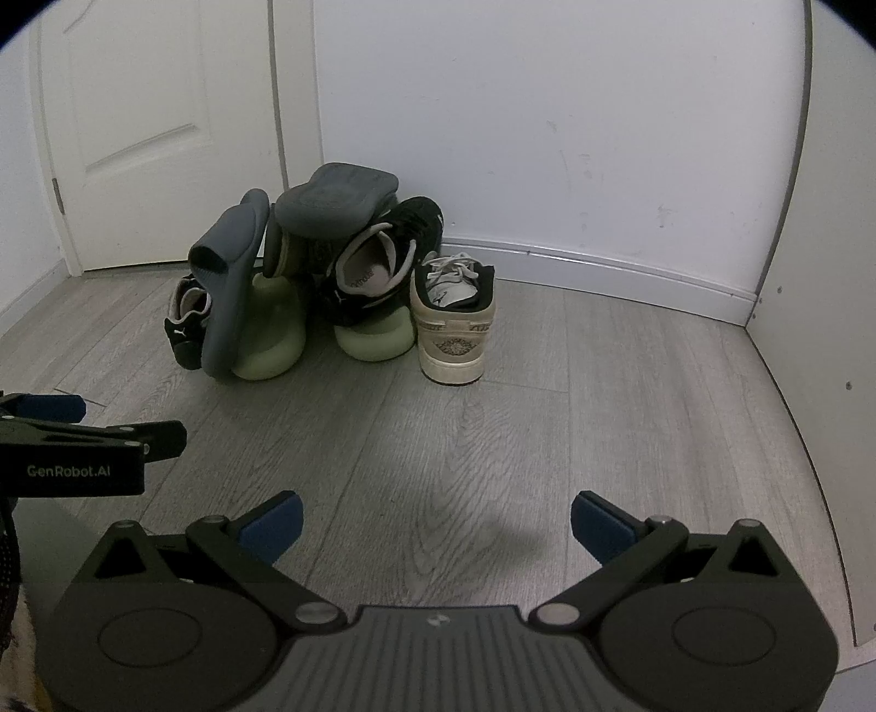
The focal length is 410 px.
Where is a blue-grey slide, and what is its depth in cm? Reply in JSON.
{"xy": [223, 256], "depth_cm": 40.1}
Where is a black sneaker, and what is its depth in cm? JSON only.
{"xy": [372, 270], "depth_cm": 46.2}
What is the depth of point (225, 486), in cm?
34.3
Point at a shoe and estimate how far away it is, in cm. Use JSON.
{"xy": [190, 300], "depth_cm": 47.2}
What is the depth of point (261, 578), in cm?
6.5
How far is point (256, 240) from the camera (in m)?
0.426
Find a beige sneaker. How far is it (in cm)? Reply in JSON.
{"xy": [451, 290], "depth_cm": 44.6}
